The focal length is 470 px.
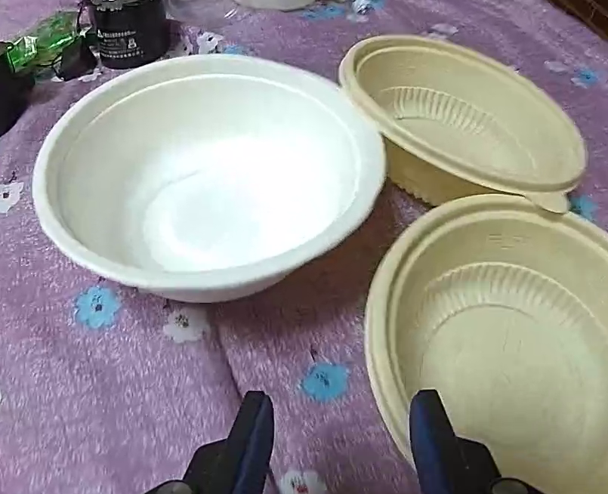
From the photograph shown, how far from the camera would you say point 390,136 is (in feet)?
0.655

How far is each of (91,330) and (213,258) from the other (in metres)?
0.067

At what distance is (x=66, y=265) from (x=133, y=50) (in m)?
0.187

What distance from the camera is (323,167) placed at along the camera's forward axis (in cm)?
21.4

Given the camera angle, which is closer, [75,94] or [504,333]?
[504,333]

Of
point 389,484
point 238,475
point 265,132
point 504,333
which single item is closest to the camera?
point 238,475

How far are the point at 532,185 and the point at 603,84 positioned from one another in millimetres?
275

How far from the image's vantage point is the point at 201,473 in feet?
0.283

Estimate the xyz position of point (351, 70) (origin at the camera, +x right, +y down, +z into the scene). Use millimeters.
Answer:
(23, -92, 228)

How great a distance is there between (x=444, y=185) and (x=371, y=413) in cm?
10.9

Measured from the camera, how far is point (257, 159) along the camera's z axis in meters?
0.241

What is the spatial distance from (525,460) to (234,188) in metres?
0.190

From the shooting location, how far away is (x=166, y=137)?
0.774 ft

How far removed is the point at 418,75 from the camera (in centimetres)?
28.2

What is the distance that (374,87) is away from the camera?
0.265m

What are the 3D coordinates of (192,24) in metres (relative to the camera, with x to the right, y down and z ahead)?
(-0.094, -0.183, 0.343)

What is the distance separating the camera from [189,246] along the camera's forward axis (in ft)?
0.721

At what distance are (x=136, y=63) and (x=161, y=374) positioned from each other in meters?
0.247

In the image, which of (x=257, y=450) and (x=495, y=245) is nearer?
(x=257, y=450)

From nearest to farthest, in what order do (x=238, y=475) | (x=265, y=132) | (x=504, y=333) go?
(x=238, y=475) → (x=504, y=333) → (x=265, y=132)

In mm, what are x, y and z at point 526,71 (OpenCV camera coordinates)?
(193, -160, 358)

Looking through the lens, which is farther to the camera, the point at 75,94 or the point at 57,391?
the point at 75,94

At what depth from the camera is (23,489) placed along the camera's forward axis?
143mm
